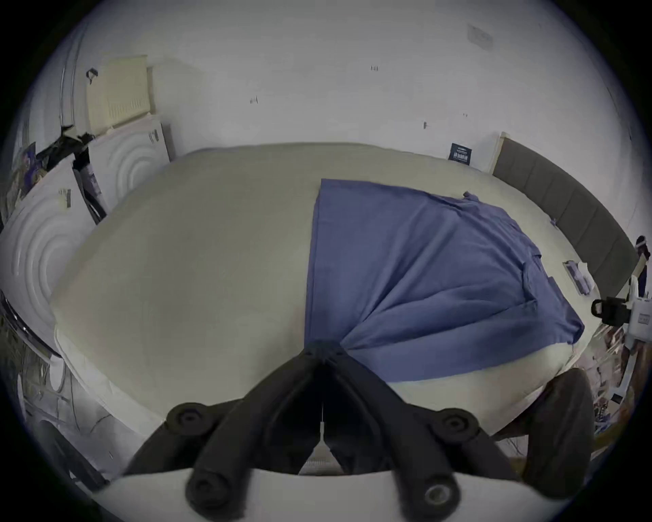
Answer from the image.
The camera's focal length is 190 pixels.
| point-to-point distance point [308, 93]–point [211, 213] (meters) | 0.883 |
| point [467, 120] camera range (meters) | 0.771 |
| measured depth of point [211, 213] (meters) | 0.381 |
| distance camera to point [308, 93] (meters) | 0.762 |
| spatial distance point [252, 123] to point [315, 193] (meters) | 0.842 |
